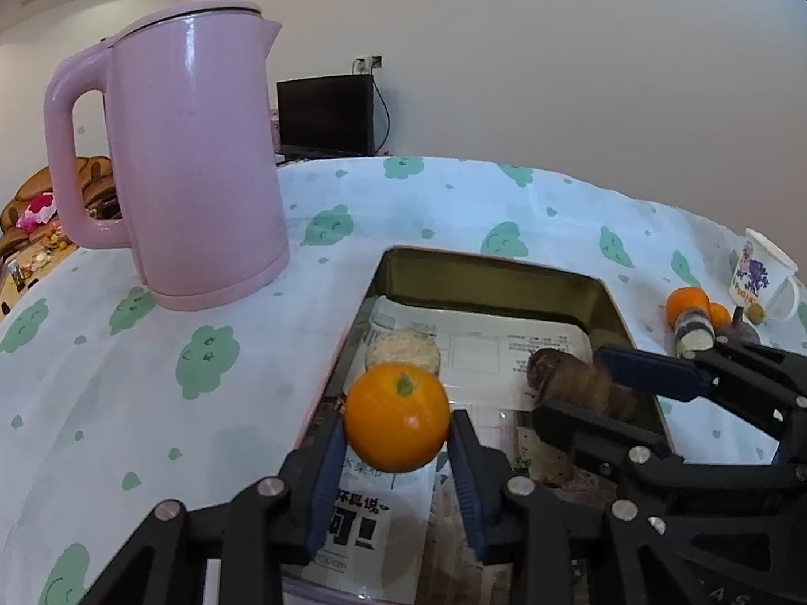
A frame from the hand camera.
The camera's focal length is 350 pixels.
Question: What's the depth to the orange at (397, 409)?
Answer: 9.9 centimeters

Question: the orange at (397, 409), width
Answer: 3.2 centimeters

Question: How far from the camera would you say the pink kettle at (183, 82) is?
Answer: 15.0 centimeters

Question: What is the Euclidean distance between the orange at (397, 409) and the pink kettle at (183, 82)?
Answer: 23.0 centimeters

